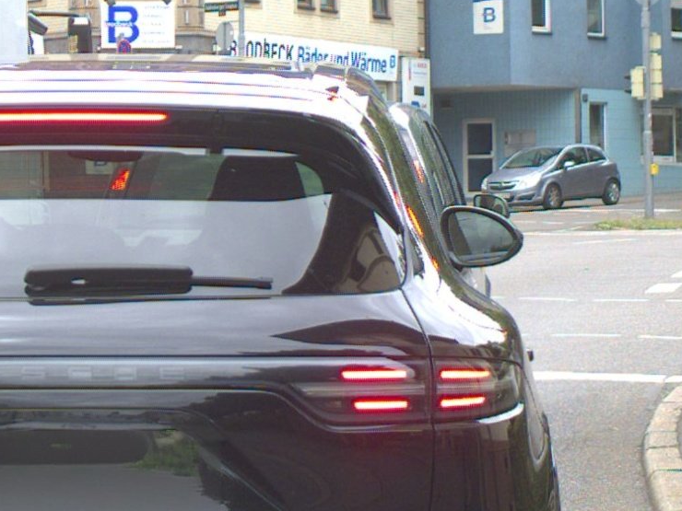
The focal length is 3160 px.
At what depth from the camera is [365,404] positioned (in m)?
5.59

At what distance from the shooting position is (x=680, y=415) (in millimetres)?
16142

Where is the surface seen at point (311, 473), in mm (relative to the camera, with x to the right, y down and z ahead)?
(-51, 386, 5641)

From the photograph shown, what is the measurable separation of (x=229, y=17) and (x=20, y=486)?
63802mm

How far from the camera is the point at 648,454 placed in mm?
14290

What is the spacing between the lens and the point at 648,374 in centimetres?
1887

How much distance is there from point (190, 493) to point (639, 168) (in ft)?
221

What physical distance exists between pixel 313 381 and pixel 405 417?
176 millimetres

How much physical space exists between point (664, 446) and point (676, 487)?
161 cm

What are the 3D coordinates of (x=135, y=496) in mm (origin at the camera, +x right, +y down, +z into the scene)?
(-360, 421, 5543)

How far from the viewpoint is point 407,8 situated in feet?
254

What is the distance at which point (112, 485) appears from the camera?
5.52 meters

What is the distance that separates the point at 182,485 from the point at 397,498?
14.9 inches

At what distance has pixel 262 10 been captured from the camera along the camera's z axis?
231 ft

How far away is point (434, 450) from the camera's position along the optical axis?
563cm

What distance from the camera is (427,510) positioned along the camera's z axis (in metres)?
5.62

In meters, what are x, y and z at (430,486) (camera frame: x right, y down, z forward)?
(0.16, 0.41, 5.72)
